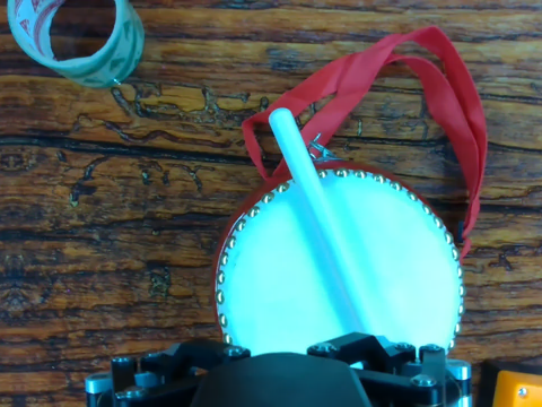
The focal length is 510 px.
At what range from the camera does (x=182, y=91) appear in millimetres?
449

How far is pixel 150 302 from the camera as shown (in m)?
0.45

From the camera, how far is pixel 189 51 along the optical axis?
17.66 inches

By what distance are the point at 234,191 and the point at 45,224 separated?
16.6 centimetres

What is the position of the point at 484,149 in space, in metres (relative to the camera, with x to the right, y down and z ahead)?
(0.178, -0.045, 0.422)

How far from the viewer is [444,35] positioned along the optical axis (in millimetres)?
421

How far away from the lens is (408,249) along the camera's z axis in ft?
1.11

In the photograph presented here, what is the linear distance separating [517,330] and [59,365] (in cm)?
40.5

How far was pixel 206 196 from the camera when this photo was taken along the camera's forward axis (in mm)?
449

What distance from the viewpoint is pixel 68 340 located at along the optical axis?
17.73 inches

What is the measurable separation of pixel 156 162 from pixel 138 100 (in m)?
0.06

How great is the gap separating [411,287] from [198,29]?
28.2 cm

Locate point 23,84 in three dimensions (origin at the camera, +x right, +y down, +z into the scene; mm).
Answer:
(-215, -103, 450)

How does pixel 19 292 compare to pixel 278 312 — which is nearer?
pixel 278 312

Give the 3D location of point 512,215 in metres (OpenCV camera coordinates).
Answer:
(0.213, 0.010, 0.447)

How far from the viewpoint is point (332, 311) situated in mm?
339

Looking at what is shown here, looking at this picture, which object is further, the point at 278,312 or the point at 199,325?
the point at 199,325

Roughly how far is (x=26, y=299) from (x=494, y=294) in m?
0.41

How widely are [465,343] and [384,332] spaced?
156 mm

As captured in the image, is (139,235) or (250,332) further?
(139,235)

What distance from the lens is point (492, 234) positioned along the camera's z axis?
0.45 metres
